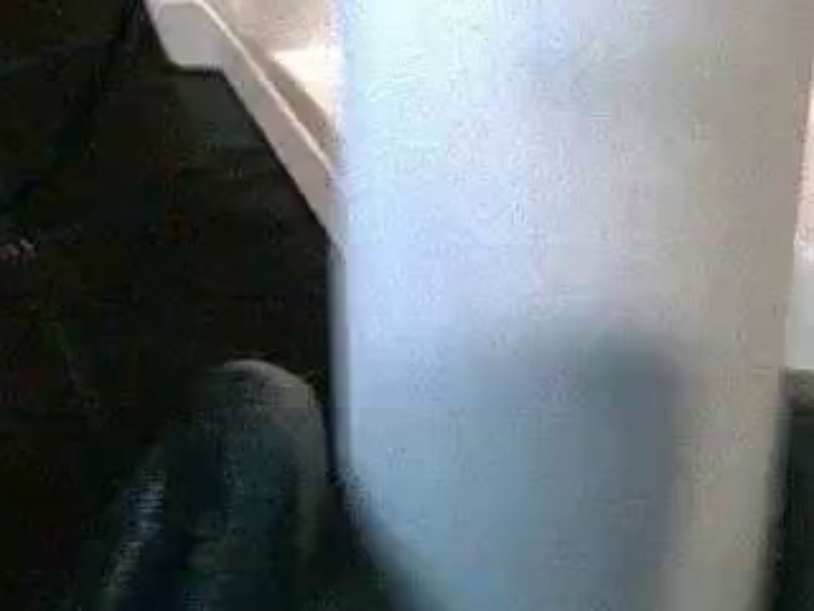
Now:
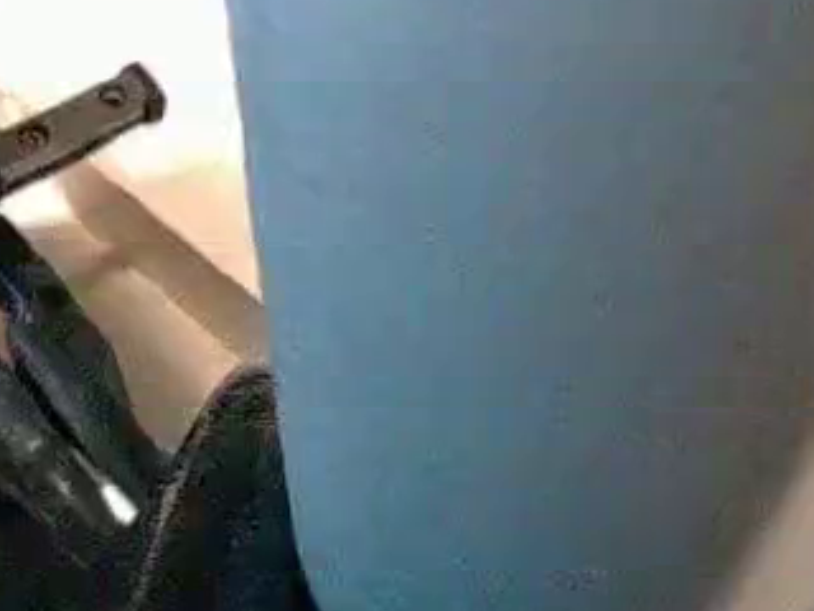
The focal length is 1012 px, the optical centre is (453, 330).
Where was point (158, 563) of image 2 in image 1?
on the gripper
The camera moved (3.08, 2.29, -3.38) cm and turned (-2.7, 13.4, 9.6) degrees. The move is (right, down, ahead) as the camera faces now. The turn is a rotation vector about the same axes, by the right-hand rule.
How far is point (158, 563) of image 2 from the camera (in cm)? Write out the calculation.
Same point in image 1: it moves with the camera, so can't triangulate
Depth by eye ≈ 6.7 cm
